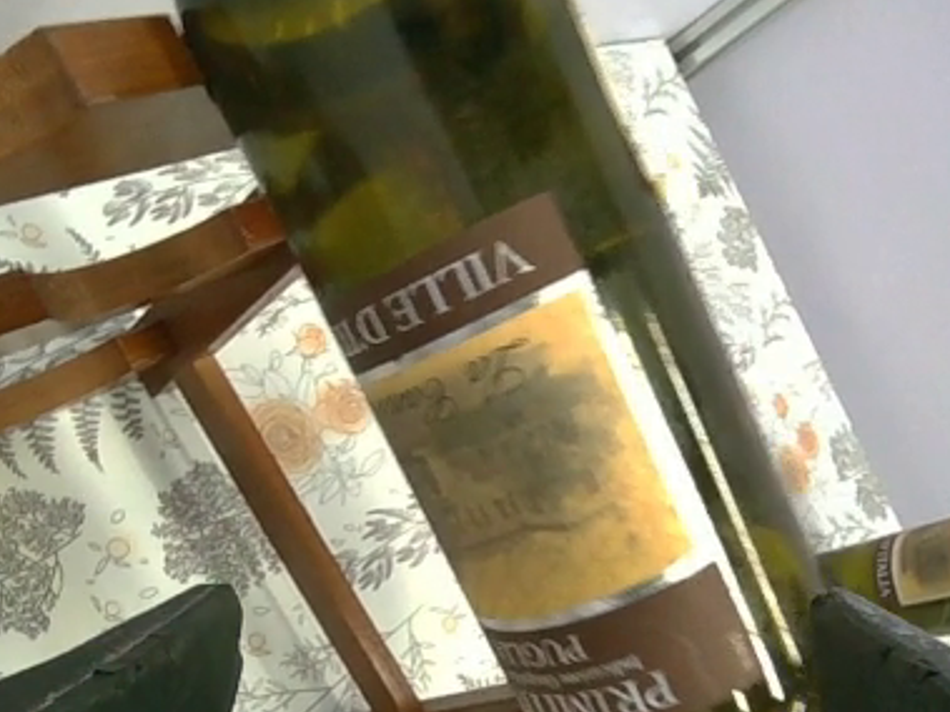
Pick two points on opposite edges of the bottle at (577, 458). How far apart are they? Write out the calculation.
Real span ~ 6.8 cm
Opposite edges: (431, 523), (738, 387)
Span in pixels = sqrt((738 - 431)**2 + (523 - 387)**2) = 336 px
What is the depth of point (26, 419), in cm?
39.0
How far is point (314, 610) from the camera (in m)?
0.433
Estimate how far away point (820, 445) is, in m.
0.796
